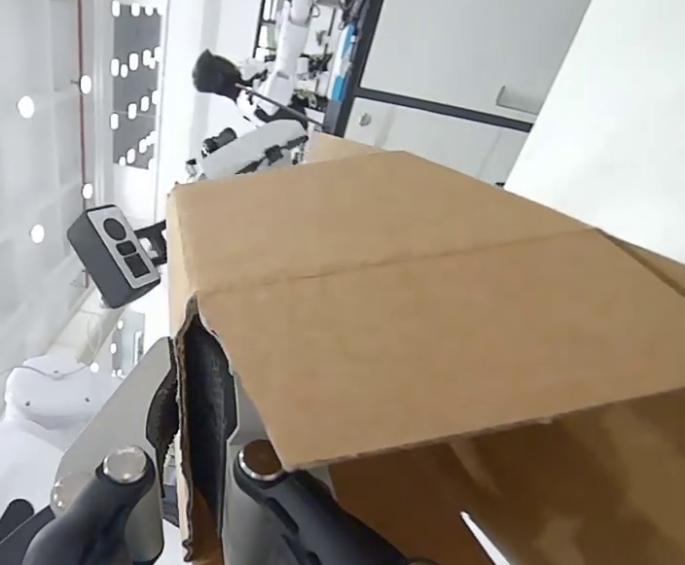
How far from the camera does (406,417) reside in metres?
0.078

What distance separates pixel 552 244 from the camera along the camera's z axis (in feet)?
0.395

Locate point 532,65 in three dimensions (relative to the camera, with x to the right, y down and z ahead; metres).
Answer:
(0.309, -0.359, 0.908)

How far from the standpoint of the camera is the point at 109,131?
5955 millimetres

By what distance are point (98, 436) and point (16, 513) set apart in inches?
13.51

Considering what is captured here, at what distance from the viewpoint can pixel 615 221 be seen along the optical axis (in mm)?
503

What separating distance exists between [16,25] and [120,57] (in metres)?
1.577

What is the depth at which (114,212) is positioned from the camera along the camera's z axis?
0.307 meters

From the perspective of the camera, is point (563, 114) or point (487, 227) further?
point (563, 114)

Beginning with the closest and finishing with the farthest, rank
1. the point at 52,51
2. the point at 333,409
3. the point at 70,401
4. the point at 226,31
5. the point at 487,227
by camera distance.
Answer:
the point at 333,409 → the point at 487,227 → the point at 70,401 → the point at 52,51 → the point at 226,31

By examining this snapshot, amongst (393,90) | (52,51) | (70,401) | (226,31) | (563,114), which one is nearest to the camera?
(70,401)

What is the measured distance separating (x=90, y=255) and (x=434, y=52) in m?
0.760

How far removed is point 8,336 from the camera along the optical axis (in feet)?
14.560

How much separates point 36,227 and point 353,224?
5.979 metres

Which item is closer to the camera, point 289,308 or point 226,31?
point 289,308

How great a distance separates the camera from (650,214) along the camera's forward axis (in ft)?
1.513

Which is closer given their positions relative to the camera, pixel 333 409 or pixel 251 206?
pixel 333 409

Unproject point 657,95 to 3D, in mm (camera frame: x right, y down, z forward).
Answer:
(277, -165, 496)

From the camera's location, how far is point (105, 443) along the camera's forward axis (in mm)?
84

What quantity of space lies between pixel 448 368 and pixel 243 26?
259.90 inches

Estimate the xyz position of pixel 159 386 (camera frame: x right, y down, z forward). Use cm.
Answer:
(-4.3, 2.4, 10.1)

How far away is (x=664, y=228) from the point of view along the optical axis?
442 millimetres

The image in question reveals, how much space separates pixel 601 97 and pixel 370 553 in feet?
2.033
